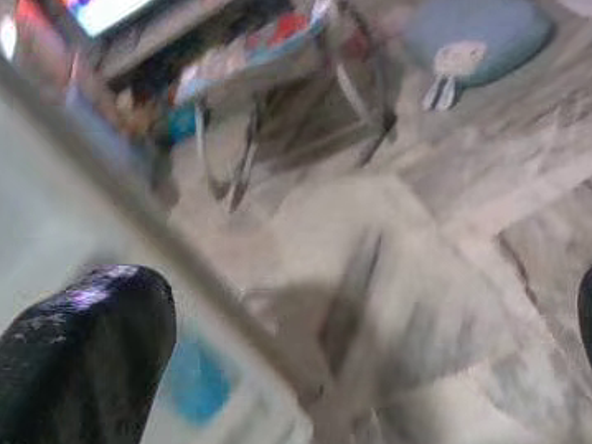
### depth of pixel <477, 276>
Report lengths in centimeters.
It's roughly 118.9cm from the lens.

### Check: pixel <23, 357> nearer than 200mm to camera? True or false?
True

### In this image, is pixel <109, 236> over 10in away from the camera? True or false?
True

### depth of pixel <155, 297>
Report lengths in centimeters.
The camera is 9.5cm from pixel <155, 297>.

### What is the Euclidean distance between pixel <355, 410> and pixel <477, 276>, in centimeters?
I get 32.5cm.

